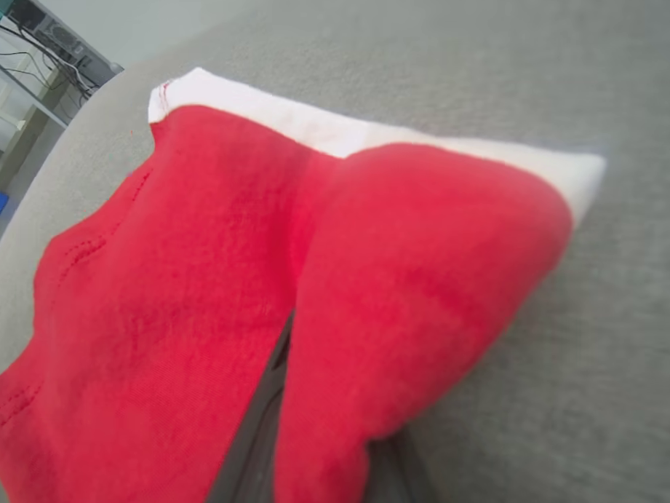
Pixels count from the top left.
Point (33, 25) is farther from the camera than point (601, 69) by 1083 mm.
In this image, the depth of point (640, 76) is roughly 100 mm.
The estimated depth of point (645, 320) from the camera is 73 mm.
As for point (257, 81) and point (503, 472), the farther away is point (257, 81).
Point (9, 188) is at a depth of 1673 mm.
The direct distance between point (33, 25) and point (503, 472) works out to 1749 mm.
